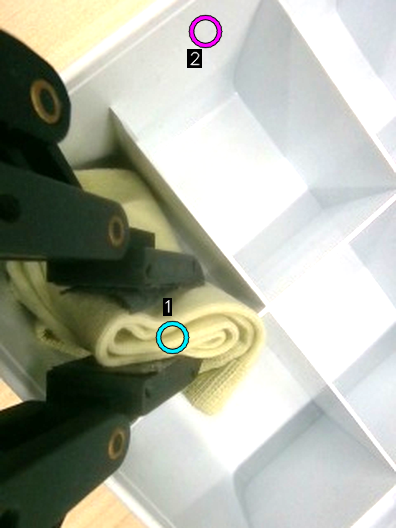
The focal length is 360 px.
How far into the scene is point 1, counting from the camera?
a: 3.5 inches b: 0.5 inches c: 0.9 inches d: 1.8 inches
a
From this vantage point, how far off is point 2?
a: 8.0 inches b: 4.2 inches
b
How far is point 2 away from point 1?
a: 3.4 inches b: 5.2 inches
a
